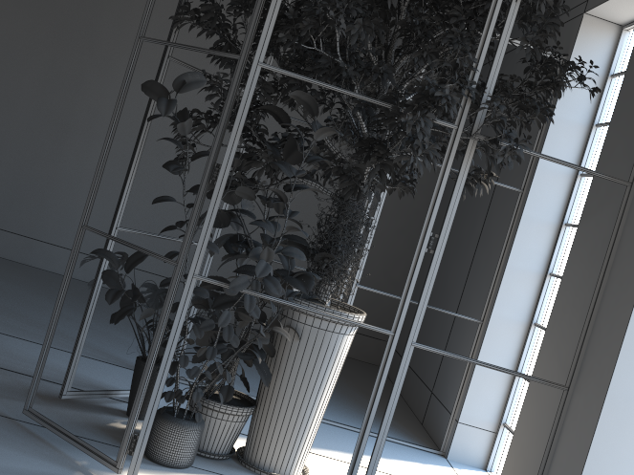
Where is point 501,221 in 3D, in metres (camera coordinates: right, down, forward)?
(1.59, -0.14, 7.28)

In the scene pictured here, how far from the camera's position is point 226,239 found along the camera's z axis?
17.8 feet

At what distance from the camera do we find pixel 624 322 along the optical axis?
13.5 ft

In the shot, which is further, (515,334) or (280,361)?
(515,334)

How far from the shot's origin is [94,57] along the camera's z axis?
32.4ft

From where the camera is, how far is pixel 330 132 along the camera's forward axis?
4.14 metres

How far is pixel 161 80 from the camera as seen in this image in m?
5.21

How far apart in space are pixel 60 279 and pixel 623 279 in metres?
7.02

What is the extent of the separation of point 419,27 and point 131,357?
3.80 meters

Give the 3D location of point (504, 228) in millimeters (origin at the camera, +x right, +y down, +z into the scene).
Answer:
(1586, -73, 7135)

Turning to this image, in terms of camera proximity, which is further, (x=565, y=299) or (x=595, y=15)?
(x=595, y=15)

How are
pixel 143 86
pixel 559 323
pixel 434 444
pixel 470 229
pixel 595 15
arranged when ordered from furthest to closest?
1. pixel 470 229
2. pixel 434 444
3. pixel 595 15
4. pixel 559 323
5. pixel 143 86

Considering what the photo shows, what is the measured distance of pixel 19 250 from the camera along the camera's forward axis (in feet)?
32.7

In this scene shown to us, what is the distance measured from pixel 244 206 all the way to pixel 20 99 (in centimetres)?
531

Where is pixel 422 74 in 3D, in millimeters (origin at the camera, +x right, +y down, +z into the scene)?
(624, -969, 4994)

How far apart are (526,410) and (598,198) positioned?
4.33 ft

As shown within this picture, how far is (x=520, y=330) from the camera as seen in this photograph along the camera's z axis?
6.85 m

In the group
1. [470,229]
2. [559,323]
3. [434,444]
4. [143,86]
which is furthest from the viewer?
[470,229]

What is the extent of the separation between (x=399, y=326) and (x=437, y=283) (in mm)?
4528

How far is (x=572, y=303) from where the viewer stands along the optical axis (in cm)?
481

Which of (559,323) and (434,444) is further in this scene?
(434,444)

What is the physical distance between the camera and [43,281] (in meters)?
9.26

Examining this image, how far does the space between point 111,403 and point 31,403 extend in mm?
924
